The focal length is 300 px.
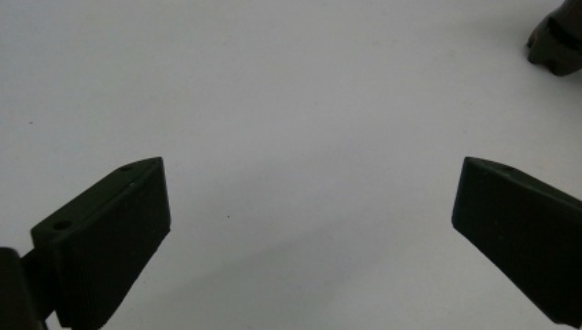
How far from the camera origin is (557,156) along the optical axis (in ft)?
0.802

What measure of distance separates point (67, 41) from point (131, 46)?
49 mm

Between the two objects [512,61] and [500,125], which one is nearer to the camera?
[500,125]

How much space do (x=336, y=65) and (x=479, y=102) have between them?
0.130 meters

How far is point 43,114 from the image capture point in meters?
0.211

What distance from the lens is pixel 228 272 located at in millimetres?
178

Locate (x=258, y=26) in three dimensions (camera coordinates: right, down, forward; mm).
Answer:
(-30, -126, 272)

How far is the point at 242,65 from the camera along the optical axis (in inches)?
9.85

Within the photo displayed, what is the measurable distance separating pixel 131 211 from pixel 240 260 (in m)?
0.118

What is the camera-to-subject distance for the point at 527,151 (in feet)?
0.798

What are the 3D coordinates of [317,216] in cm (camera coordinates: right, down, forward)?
(1.8, 3.4, 20.0)

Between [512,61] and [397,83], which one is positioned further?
[512,61]

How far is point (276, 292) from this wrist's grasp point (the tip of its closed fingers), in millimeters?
99

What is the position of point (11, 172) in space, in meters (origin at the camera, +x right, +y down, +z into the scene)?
(-0.180, 0.005, 0.190)

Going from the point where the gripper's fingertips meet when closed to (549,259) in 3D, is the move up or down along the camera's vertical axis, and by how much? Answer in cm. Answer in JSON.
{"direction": "down", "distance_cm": 2.0}

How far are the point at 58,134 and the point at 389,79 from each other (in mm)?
260

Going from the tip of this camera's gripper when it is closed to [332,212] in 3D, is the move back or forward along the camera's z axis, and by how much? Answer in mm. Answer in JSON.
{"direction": "forward", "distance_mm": 90}

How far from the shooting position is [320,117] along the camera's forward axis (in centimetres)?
23.5

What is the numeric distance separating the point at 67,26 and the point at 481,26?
392mm

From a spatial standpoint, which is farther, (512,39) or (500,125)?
(512,39)

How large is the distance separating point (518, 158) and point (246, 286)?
0.764ft

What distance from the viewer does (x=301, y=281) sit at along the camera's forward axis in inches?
7.09

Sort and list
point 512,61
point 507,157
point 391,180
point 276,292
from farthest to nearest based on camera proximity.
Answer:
point 512,61 → point 507,157 → point 391,180 → point 276,292

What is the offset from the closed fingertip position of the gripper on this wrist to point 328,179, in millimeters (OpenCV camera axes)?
(17, 8, 101)

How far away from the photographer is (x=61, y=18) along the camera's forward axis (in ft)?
0.826

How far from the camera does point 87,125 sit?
210 millimetres

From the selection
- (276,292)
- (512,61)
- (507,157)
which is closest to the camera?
(276,292)
